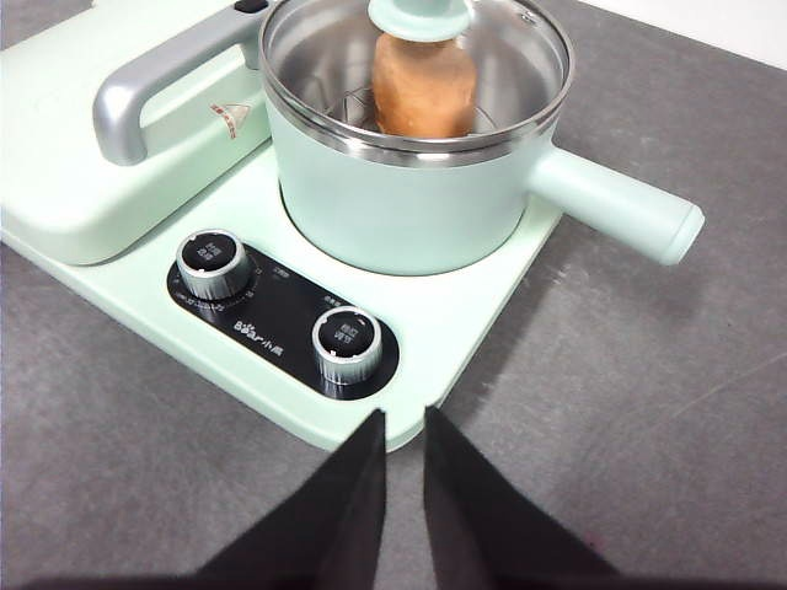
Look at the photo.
Q1. If you numbered the straight side handle at (x=615, y=203) and the orange-brown wrinkled potato from left to right, which would get number 1: the straight side handle at (x=615, y=203) or the orange-brown wrinkled potato?
A1. the orange-brown wrinkled potato

Q2. If we want the straight side handle at (x=615, y=203) and the orange-brown wrinkled potato less likely to touch, which way should the orange-brown wrinkled potato be nudged sideways in the picture, left or right?
A2. left

Q3. A scanner reads this picture one horizontal line at a time, beginning with the top line. Which of the straight side handle at (x=615, y=203) or the steel griddle handle at (x=154, y=86) does it reach first?
A3. the steel griddle handle

Q4. Once the picture is rotated 180 degrees, which would have the smaller top-origin y pixel value, the straight side handle at (x=615, y=203) or the orange-brown wrinkled potato?
A4. the straight side handle

